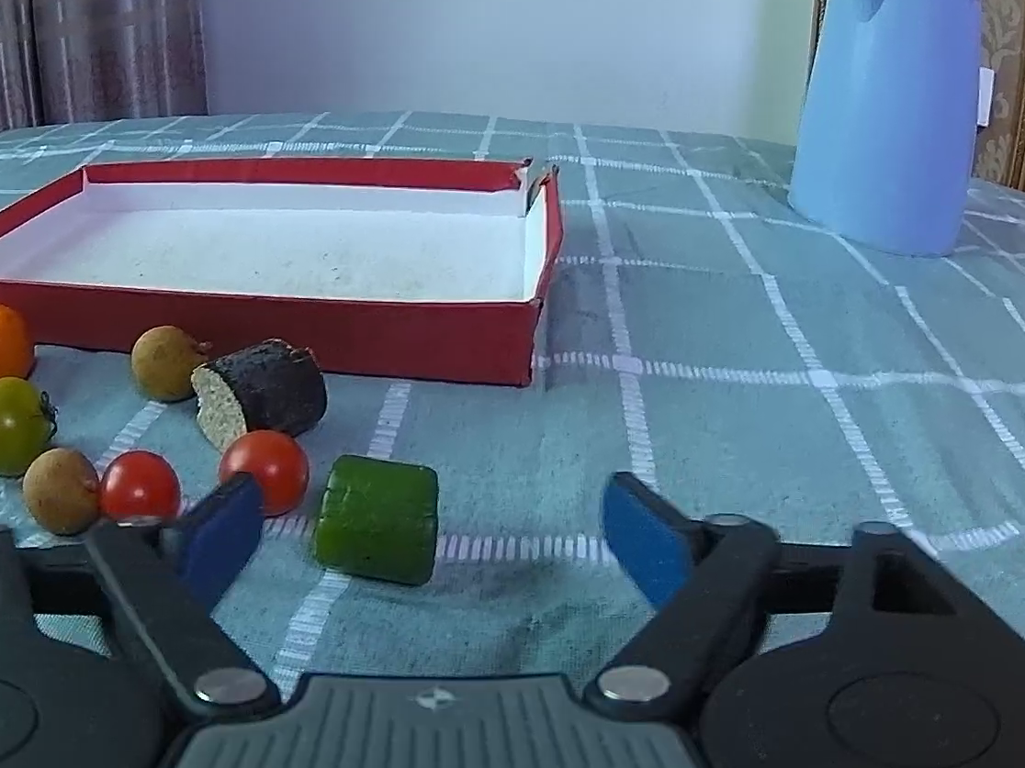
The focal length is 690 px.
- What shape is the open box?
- Rectangular and shallow
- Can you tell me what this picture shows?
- A gripper with blue pads reaches toward a green chunk and several small round fruits or vegetables lying near a shallow red and white box, with a blue container in the background.
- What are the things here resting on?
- They are on a surface covered with a blue-green cloth with a white grid pattern.
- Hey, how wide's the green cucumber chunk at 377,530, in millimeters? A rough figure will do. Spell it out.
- thirty-one millimetres
